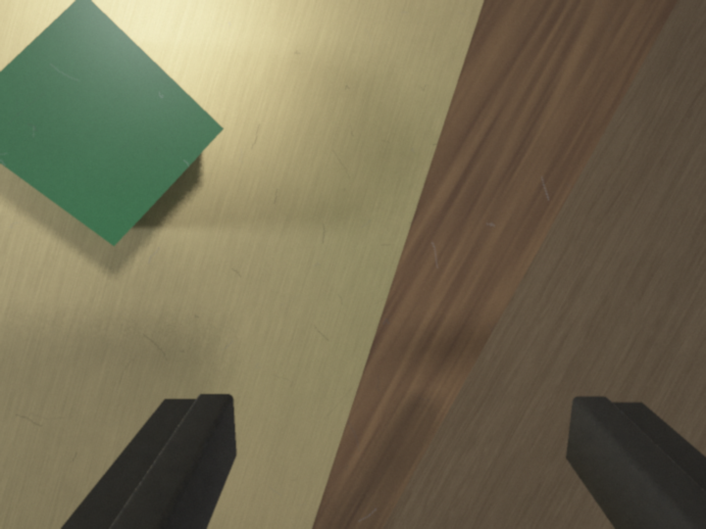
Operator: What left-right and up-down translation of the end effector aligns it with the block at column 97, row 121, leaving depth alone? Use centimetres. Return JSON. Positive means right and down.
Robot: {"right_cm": -6.0, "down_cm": -6.5}
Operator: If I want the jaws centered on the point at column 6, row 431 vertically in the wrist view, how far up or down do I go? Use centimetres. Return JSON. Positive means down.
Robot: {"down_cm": 1.2}
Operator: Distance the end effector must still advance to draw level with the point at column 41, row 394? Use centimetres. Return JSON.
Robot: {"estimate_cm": 2.0}
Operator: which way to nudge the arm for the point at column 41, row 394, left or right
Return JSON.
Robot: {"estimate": "left"}
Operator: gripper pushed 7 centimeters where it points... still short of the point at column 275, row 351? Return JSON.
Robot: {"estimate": false}
